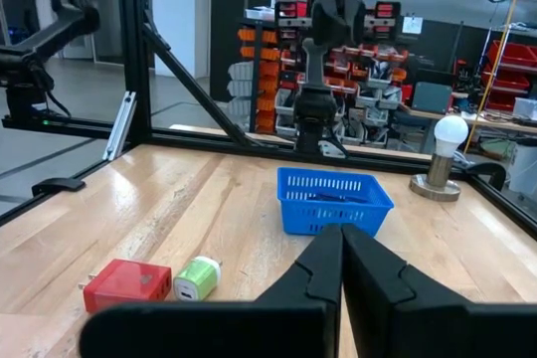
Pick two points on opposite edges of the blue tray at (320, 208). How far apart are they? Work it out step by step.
Physical size ≈ 15.0 cm
Edge pixels: (280, 200), (392, 203)
Size in pixels = √((392 - 280)² + (203 - 200)²) = 112 px
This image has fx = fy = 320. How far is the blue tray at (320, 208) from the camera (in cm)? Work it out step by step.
Distance = focal length × physical size / size in pixels = 320 × 15.0 / 112 = 42.9 cm
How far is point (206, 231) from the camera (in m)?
0.415
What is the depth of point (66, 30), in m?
0.660
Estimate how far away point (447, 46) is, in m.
3.918
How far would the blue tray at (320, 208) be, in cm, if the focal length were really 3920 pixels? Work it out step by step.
Distance = focal length × physical size / size in pixels = 3920 × 15.0 / 112 = 525.0 cm
